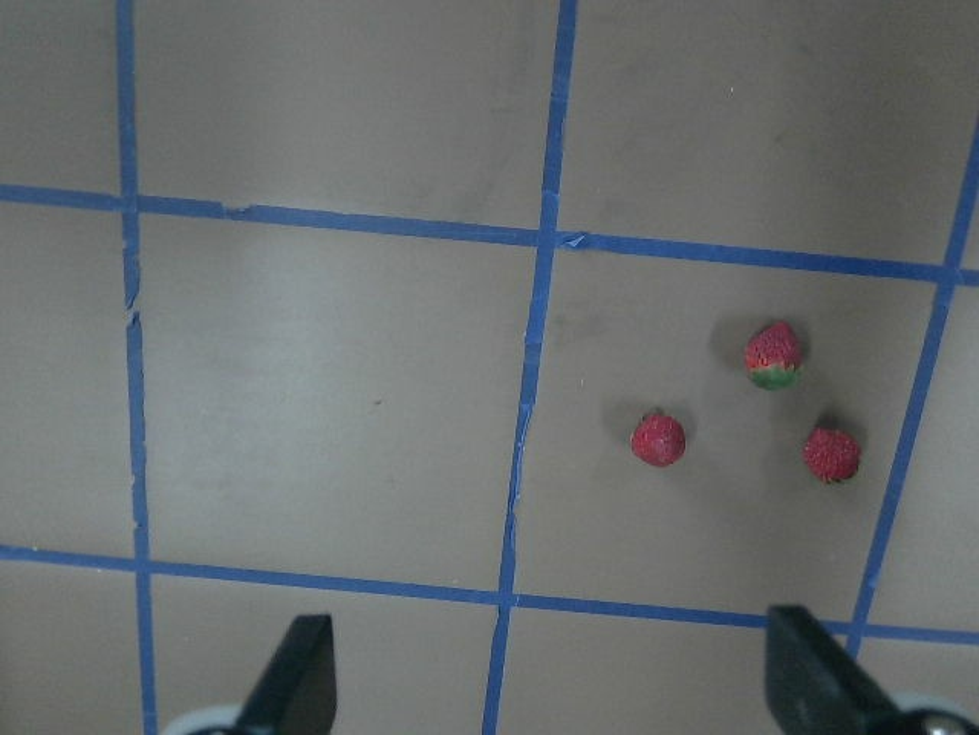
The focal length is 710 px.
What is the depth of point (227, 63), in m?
0.39
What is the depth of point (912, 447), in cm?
44.1
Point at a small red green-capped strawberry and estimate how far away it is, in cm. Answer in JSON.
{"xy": [773, 352], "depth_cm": 40.0}
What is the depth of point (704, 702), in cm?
49.1
